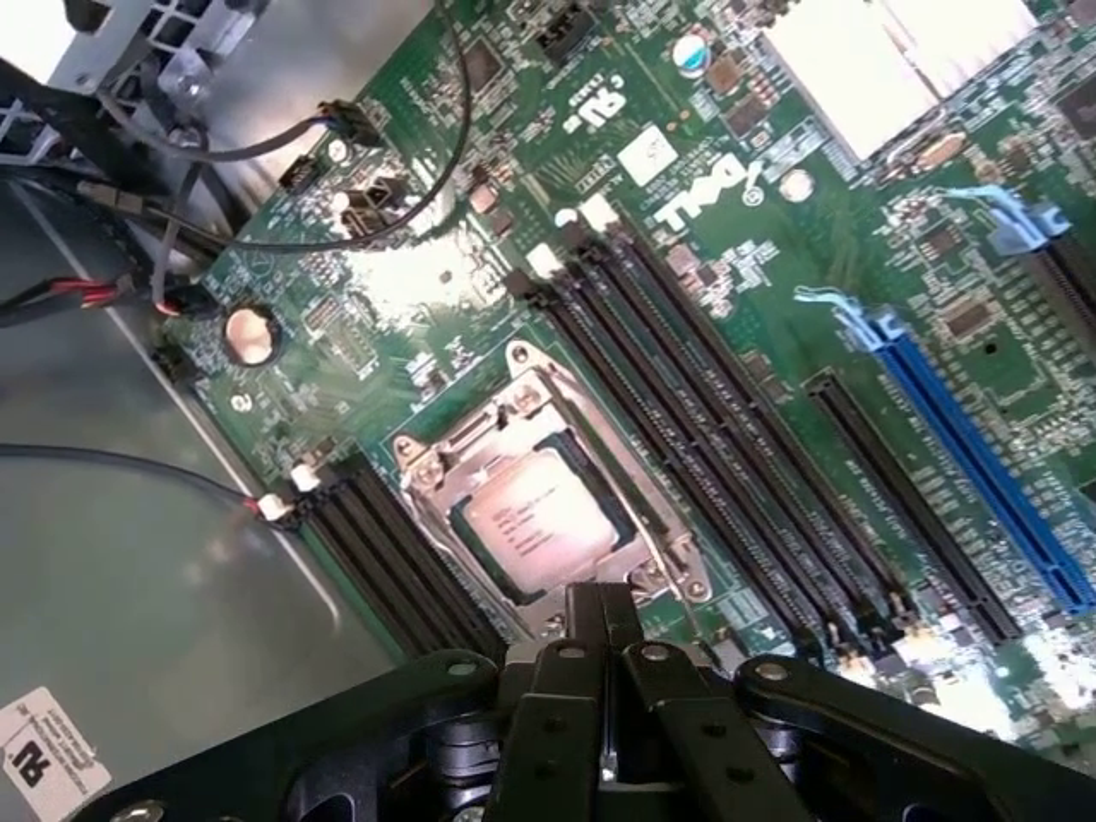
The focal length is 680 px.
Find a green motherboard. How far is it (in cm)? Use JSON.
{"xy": [672, 120], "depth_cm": 18.6}
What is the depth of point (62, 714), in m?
0.17
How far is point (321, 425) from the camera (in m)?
0.25
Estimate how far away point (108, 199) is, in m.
0.20
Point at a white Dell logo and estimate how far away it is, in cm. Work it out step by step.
Pixel: (728, 172)
Edge pixels: (664, 223), (741, 163)
Size in the image = √((741 - 664)² + (223 - 163)²) = 98 px
Real size ≈ 2.6 cm
Depth = focal length · real size / size in the image = 680 · 2.6 / 98 = 18.0 cm
